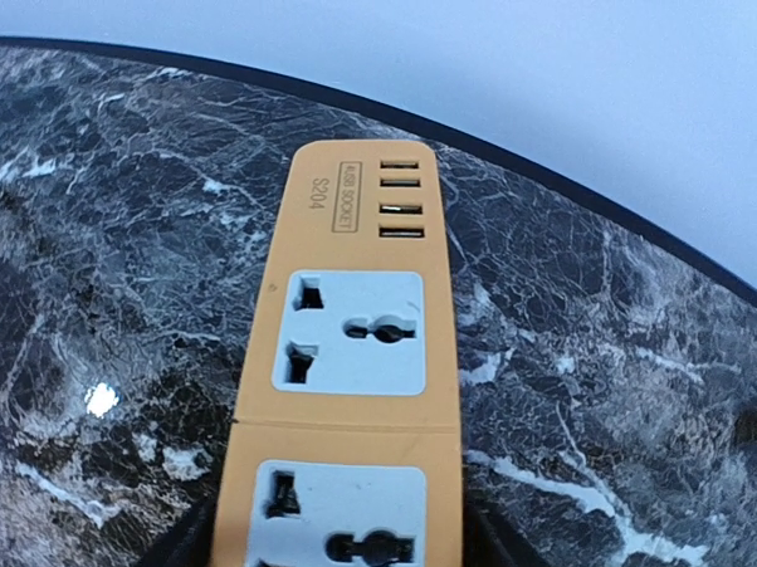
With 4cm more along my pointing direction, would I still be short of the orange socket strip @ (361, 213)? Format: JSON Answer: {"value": true}
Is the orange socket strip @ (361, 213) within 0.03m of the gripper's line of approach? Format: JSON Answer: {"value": false}
